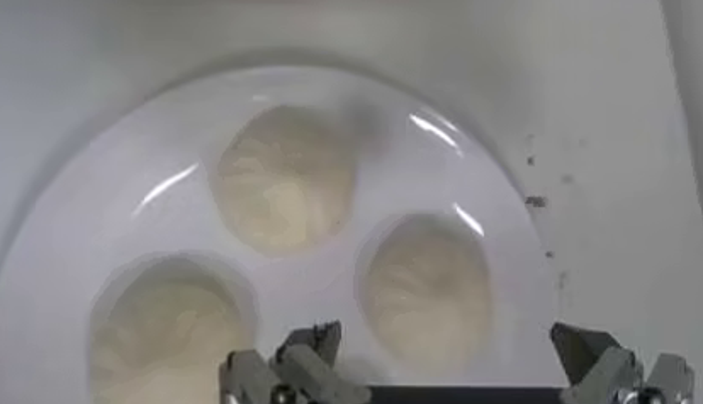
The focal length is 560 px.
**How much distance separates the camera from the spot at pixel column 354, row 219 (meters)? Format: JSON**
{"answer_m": 0.359}

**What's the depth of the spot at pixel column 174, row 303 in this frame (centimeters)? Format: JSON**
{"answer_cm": 31.5}

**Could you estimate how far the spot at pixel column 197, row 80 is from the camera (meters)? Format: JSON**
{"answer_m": 0.360}

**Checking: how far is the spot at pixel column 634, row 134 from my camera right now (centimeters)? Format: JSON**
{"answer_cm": 41.5}

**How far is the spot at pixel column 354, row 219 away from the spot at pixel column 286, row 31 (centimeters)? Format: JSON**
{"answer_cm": 13.2}

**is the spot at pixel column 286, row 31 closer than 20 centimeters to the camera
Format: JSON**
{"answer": false}

